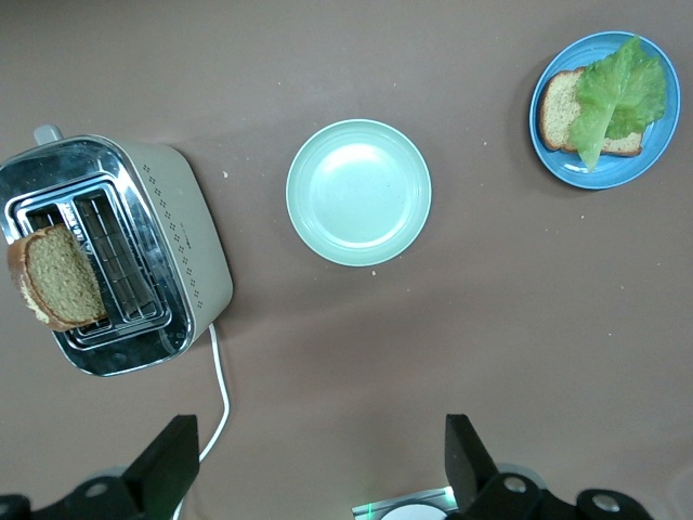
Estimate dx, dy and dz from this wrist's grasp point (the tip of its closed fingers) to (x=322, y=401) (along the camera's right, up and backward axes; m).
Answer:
(-0.034, -0.155, -0.502)

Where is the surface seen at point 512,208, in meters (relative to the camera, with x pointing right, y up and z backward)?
(0.234, 0.081, -0.601)

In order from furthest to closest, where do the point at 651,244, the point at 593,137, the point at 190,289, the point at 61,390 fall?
the point at 61,390, the point at 651,244, the point at 593,137, the point at 190,289

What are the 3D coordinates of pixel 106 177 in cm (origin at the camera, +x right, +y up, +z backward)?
(-24.0, 8.6, -41.1)

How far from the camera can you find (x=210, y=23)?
0.548m

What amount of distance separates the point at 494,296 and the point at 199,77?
520 millimetres

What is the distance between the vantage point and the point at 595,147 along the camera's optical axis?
52.3 cm

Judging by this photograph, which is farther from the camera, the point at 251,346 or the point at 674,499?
the point at 674,499

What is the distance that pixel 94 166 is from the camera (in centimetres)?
40.8

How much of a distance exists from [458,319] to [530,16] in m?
0.425

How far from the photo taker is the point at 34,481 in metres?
0.698

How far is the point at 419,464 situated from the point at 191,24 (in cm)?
73.9

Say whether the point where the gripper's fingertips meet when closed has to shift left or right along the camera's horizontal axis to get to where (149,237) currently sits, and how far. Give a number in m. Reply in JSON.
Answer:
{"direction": "left", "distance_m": 0.194}

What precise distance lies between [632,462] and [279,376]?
60.0 cm

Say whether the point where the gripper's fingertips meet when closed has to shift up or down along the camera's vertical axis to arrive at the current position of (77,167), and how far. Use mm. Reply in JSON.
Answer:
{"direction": "up", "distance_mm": 158}

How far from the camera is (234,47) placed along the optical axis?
55.4 centimetres

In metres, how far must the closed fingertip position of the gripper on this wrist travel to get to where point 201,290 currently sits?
0.368

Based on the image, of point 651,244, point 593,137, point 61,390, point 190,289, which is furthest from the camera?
point 61,390

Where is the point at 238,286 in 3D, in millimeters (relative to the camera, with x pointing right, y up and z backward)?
(-166, -33, -625)

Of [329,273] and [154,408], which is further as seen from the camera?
[154,408]

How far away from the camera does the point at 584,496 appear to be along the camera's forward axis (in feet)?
0.322

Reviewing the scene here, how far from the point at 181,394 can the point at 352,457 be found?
0.969 feet

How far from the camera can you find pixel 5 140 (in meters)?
0.580

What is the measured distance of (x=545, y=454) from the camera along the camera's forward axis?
2.257 ft

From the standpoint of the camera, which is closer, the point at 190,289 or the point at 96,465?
the point at 190,289

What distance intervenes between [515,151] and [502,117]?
50mm

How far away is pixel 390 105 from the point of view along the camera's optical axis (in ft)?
1.872
